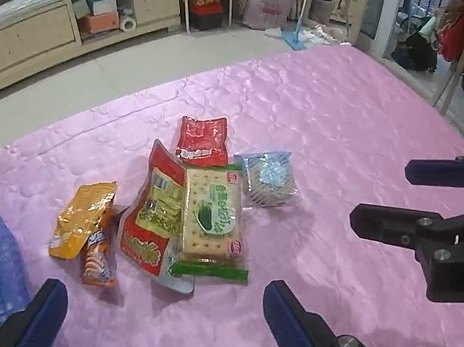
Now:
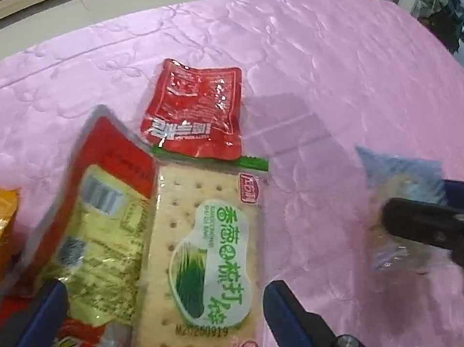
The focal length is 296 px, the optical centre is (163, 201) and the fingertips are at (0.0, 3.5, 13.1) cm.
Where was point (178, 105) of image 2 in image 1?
[193, 141]
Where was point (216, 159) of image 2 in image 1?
[215, 166]
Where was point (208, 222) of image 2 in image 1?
[212, 191]
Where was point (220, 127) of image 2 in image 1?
[216, 151]
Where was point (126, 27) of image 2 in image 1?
[155, 95]
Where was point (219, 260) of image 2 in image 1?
[218, 206]
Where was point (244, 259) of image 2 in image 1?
[230, 206]
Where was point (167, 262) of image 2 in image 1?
[193, 208]
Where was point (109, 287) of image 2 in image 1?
[169, 221]
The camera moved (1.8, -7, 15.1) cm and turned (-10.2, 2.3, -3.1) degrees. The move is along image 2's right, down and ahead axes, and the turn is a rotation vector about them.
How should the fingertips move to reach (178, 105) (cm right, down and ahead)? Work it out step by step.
In image 1: (193, 141)
Lens distortion: too large to triangulate
Estimated depth ≈ 18.5 cm
Right of the camera ≈ 0.9 cm
Down from the camera ≈ -6.3 cm
Offset = (right, down, depth) − fingertips = (0.9, -6.3, 18.5) − (0.0, 3.5, 13.1) = (0.9, -9.8, 5.4) cm
Between the fingers? no
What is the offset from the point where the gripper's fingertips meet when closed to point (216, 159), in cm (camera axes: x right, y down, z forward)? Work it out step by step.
In image 1: (215, 166)
Lens distortion: small
With the camera's turn undone = (215, 166) rotated by (10.2, -2.3, 3.1) degrees = (208, 114)
Disparity in y = 114 − 159 = -45 px
Pixels from centre = 114 − 201 = -87 px
Depth = (focal length × move down − pixels from centre × move ahead) ÷ disparity = (296 × (-7) − (-87) × 15.1) ÷ (-45) = (-2072 − (-1313.7)) ÷ (-45) = -758.3 ÷ (-45) = 16.9 cm
Right of the camera = (x − centre x) × depth ÷ focal length = (216 − 163) × 16.9 ÷ 296 = 3.0 cm
Down from the camera = (y − centre y) × depth ÷ focal length = (159 − 201) × 16.9 ÷ 296 = -2.4 cm
Offset = (right, down, depth) − fingertips = (3.0, -2.4, 16.9) − (0.0, 3.5, 13.1) = (3.0, -5.9, 3.8) cm
Between the fingers? no
